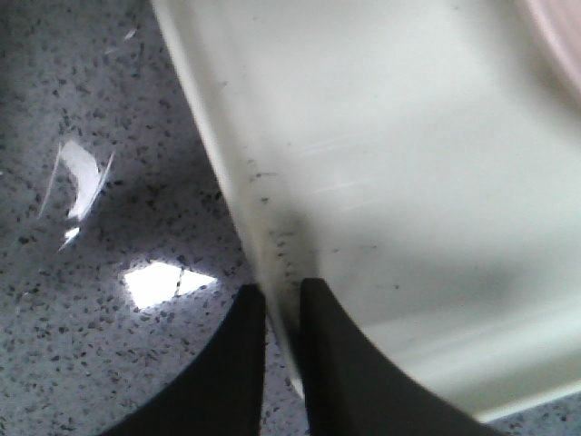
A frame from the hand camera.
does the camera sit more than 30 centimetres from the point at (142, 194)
nope
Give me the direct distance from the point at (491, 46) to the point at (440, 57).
1.3 centimetres
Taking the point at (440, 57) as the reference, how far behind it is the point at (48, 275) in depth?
2.9 centimetres
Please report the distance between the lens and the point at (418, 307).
12.6 centimetres
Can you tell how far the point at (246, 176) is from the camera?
12.3 centimetres
